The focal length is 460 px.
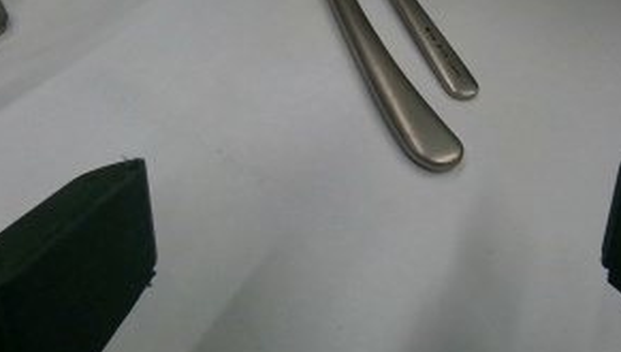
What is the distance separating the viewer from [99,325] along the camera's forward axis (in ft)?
0.233

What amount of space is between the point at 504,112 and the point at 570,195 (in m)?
0.039

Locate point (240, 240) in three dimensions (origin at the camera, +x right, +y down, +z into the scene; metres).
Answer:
(-0.020, 0.018, 0.135)

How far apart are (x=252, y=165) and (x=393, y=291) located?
2.29 inches

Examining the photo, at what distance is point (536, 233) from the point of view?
0.466 feet

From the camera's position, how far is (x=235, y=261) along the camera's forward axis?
13.1 centimetres

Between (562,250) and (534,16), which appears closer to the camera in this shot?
(562,250)

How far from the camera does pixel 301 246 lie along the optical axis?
0.135 m

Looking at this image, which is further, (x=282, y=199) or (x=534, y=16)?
(x=534, y=16)

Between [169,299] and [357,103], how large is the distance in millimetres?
91

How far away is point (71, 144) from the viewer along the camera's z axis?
150 millimetres

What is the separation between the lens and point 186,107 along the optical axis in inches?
6.37

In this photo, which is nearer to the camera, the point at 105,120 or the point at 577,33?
the point at 105,120

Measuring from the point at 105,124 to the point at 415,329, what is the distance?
0.115 m

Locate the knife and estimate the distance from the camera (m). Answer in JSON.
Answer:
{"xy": [370, 58], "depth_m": 0.176}

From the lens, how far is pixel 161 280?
12.7cm

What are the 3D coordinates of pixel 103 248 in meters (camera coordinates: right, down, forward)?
(-0.030, 0.011, 0.070)

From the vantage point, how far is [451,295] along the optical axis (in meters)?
0.129
